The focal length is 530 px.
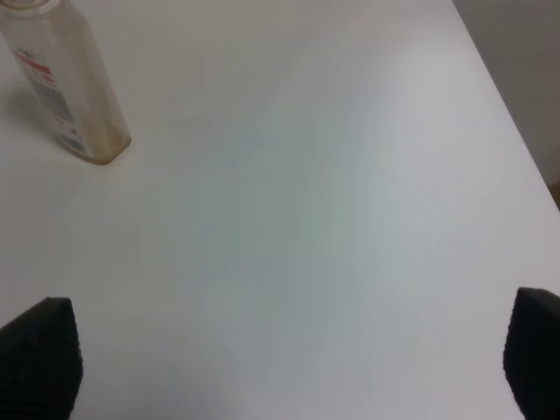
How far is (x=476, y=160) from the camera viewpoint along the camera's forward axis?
421 mm

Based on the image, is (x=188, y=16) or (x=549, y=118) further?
(x=549, y=118)

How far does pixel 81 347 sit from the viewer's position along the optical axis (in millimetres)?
337

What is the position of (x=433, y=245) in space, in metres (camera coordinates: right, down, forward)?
(0.111, 0.023, 0.376)

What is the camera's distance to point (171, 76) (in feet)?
1.589

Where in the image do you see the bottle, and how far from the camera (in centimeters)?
[66, 87], 35.9 centimeters

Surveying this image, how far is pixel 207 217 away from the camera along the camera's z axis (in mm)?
393

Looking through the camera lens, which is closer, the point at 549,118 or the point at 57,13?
the point at 57,13

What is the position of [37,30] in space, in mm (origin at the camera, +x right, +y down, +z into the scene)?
(-146, -111, 323)

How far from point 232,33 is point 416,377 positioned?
36.2 centimetres

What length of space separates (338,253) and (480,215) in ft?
0.364

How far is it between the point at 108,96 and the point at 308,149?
0.521ft

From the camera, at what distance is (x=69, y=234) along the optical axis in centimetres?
38.7

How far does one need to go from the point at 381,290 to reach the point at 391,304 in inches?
0.45

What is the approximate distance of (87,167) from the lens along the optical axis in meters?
0.423

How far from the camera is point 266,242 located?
380 millimetres

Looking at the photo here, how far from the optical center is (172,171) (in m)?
0.420
